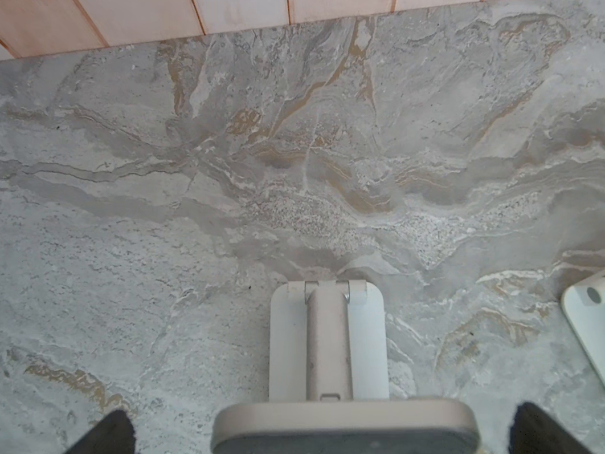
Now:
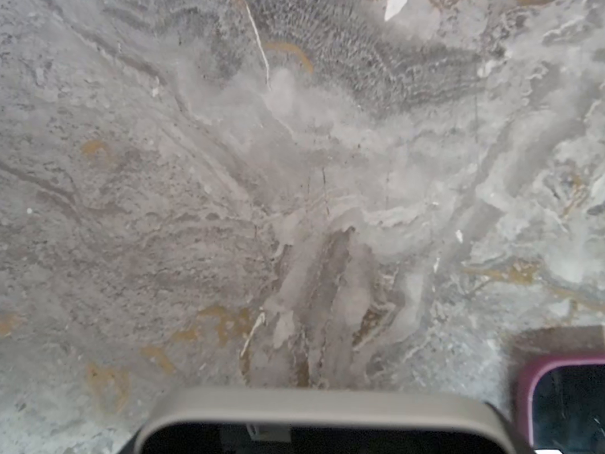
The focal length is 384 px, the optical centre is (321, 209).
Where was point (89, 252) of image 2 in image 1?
out of view
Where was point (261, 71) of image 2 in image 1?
out of view
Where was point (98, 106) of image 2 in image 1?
out of view
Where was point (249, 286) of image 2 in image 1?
out of view
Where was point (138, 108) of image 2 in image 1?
out of view
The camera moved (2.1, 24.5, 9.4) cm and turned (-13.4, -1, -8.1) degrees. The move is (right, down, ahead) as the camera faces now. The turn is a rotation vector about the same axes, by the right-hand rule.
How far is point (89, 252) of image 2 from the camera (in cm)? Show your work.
In image 1: out of view, so can't triangulate
Estimated depth ≈ 13.0 cm
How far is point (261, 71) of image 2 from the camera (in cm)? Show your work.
In image 1: out of view, so can't triangulate
Estimated depth ≈ 13.3 cm
